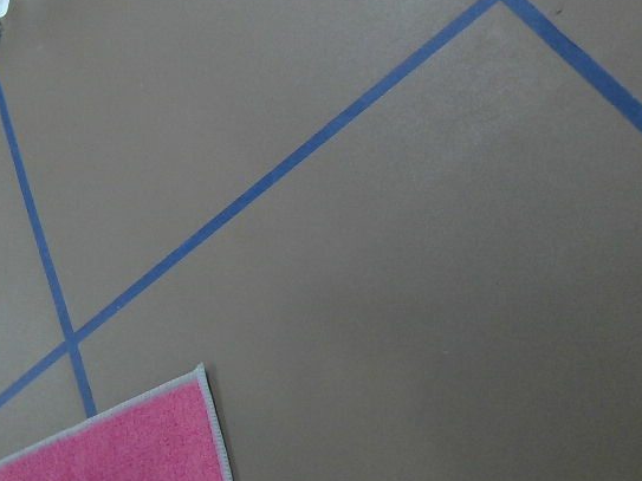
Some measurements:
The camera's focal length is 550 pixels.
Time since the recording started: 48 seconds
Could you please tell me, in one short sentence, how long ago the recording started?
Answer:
The recording started 48 seconds ago.
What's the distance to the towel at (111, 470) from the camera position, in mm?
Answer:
The distance from the camera to the towel at (111, 470) comes out to 370 mm.
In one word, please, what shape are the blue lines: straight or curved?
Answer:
Straight
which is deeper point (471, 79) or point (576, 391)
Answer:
Of the two, point (471, 79) and point (576, 391), the farther is point (471, 79).
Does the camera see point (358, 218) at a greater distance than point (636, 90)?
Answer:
yes
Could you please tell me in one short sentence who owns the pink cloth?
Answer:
I'm sorry, but I can't tell who owns the pink cloth from a photo.
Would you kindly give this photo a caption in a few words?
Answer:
Pink cloth and blue lines
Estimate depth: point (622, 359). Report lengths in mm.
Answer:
The camera is separated from point (622, 359) by 259 mm.
